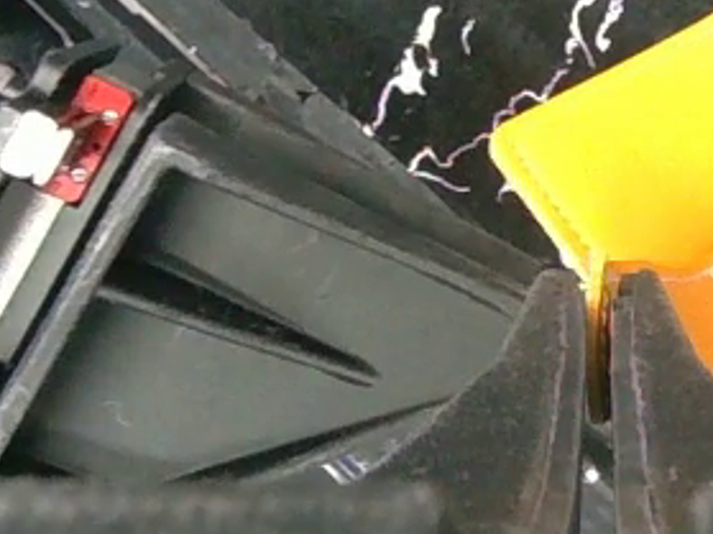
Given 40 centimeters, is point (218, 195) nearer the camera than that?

yes

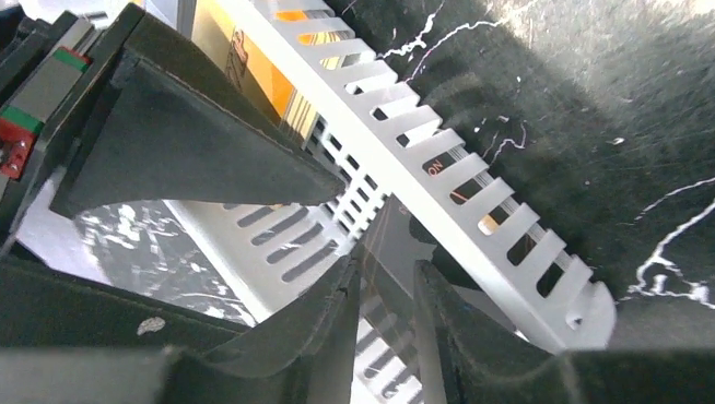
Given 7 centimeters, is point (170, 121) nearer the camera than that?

no

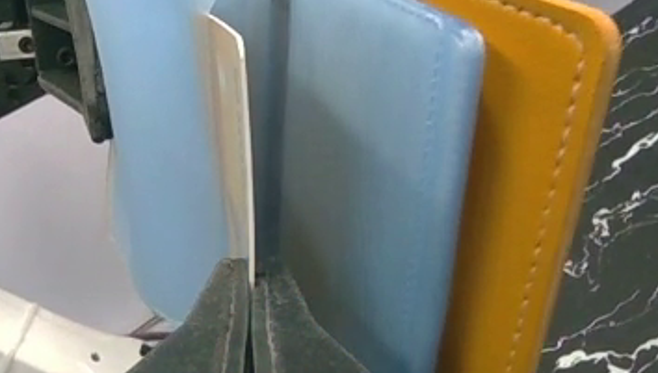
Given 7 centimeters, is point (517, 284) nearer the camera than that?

no

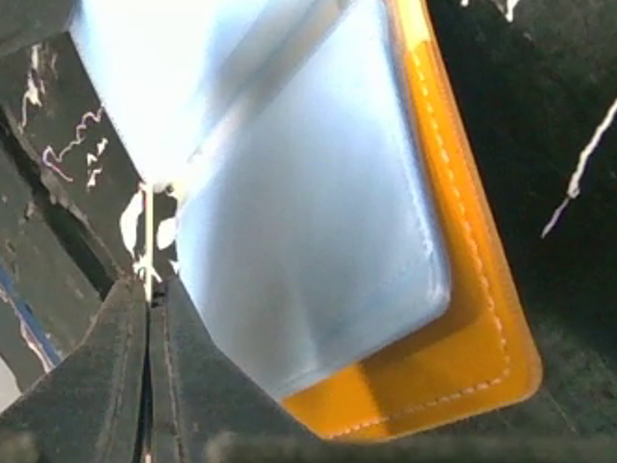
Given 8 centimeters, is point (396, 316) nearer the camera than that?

no

